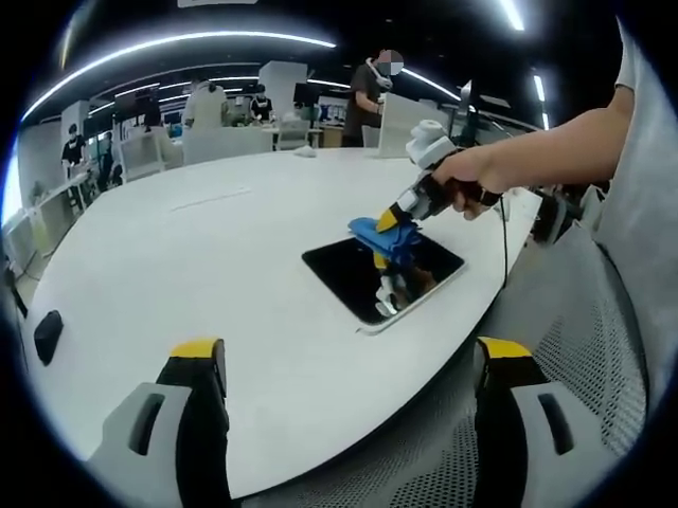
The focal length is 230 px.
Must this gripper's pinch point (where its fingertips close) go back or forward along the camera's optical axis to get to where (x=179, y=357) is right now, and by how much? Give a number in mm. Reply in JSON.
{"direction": "back", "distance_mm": 51}

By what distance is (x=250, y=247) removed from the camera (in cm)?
37.6

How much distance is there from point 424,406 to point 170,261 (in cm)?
44.6

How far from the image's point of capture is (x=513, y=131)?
3528mm

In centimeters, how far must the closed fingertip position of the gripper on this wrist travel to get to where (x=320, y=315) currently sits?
14.2

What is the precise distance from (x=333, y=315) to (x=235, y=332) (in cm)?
11.9

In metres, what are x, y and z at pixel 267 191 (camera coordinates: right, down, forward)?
(-0.248, -0.198, 0.642)

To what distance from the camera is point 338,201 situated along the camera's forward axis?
585mm

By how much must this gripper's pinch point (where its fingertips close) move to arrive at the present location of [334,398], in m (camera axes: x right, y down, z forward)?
(-0.010, 0.081, 0.052)

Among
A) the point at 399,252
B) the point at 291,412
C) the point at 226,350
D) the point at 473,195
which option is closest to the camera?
the point at 291,412

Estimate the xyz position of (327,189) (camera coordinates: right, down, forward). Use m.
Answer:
(-0.062, -0.200, 0.668)

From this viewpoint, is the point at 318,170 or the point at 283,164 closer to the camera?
the point at 318,170

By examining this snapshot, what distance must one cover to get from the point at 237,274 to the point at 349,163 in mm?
934

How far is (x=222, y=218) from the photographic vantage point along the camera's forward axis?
469 mm

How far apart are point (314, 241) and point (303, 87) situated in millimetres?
5269

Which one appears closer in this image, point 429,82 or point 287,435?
point 287,435

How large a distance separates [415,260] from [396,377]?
21.1cm

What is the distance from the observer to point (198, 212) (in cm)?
50.0

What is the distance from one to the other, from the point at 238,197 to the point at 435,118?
5.237ft

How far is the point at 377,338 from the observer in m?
0.238

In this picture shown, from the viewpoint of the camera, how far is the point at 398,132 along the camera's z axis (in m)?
1.266

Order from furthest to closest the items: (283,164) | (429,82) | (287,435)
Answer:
(429,82) → (283,164) → (287,435)

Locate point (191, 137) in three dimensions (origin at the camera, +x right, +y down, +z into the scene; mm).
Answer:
(-945, -713, 967)

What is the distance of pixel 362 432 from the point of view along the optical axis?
14.8 cm

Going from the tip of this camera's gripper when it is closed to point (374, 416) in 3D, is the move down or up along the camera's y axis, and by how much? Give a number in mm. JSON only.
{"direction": "down", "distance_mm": 93}

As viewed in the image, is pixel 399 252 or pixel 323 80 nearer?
pixel 399 252

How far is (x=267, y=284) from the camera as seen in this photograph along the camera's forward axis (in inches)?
11.83
